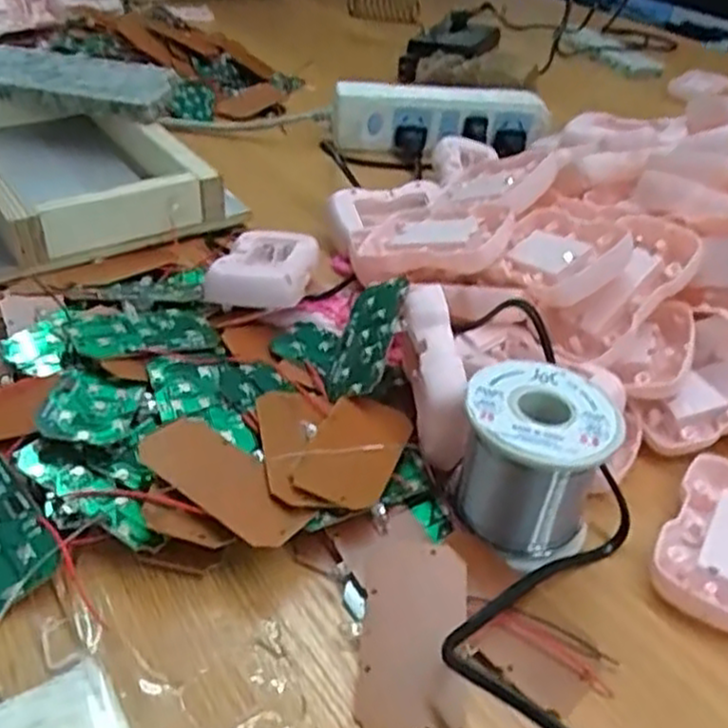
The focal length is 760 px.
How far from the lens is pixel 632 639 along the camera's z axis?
0.292 m

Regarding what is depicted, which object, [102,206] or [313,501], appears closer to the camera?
[313,501]

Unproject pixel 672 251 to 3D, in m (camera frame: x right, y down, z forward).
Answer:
(0.159, -0.058, 0.392)

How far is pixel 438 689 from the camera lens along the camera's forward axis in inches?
10.38

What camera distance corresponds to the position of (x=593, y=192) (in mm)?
468

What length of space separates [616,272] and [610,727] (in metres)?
0.211

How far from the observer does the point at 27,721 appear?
243 mm

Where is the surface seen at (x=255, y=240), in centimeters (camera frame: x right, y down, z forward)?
(-6.6, -7.5, 46.5)

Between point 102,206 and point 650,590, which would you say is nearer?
point 650,590

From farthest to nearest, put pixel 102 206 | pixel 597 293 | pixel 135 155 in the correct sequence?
pixel 135 155, pixel 102 206, pixel 597 293

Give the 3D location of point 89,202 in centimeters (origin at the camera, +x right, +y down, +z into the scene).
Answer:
(-16.9, -9.9, 46.8)

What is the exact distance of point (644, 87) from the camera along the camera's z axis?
38.91 inches

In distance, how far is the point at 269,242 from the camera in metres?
0.467

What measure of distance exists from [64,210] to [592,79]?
0.795 m

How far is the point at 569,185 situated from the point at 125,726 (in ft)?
1.226

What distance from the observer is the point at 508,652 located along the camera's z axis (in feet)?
0.913

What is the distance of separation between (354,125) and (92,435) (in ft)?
1.442

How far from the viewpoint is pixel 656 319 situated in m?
0.391

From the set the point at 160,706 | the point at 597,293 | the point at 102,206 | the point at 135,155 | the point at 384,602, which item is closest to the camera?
the point at 160,706

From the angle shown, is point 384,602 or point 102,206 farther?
point 102,206

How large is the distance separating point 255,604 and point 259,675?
3.0 centimetres

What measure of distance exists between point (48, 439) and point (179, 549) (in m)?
0.075

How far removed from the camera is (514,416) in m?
0.295
